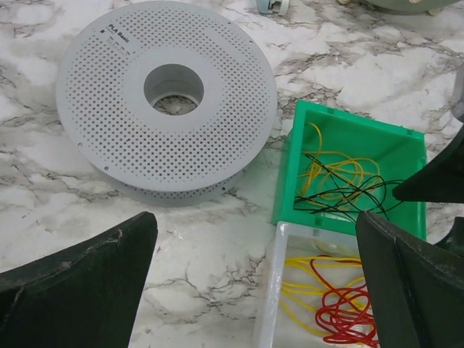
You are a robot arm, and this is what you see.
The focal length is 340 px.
Query: Someone sees this photo reflected in a mirror. Which half, left or right, should they look at to find the grey perforated spool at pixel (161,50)?
Result: Right.
Query: If the gripper moved a little to the right in this view, would it get closer to the grey perforated spool?
Result: No.
